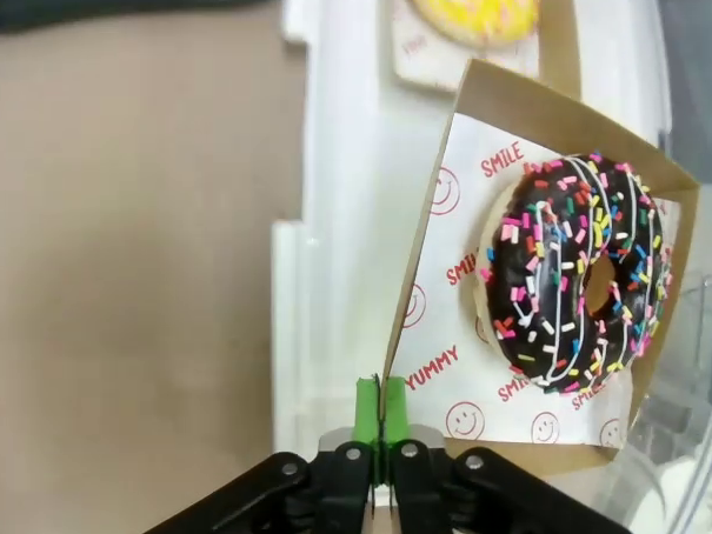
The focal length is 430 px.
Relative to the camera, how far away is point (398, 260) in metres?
0.248

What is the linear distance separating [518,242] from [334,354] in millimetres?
150

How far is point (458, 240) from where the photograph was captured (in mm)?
151

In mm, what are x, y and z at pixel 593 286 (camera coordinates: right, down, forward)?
(89, 7, 142)

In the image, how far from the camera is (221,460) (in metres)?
0.254

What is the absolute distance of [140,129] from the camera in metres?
0.216

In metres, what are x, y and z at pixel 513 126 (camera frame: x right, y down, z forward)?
(0.059, -0.053, 0.147)

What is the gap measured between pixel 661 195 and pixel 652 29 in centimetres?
23.9

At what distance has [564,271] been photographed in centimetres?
12.4

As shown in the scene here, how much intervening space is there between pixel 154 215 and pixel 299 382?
5.00 inches

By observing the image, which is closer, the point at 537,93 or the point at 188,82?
the point at 537,93

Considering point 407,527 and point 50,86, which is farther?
point 50,86

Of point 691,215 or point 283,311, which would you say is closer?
point 691,215

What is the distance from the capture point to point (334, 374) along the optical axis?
0.816ft

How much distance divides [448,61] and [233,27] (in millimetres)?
133

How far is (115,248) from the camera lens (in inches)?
8.77

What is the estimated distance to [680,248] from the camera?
155 millimetres

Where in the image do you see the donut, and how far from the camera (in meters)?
(579,273), 0.125 meters
